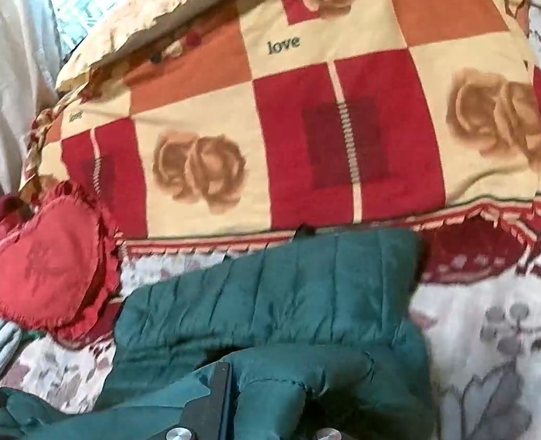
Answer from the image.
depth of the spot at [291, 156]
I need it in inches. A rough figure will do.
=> 20in.
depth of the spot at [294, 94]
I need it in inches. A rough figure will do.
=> 20in.
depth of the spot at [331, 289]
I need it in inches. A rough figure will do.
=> 13in.
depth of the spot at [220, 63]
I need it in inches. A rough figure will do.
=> 21in.
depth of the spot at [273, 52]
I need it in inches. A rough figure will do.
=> 19in.
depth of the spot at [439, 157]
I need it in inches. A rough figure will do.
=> 17in.
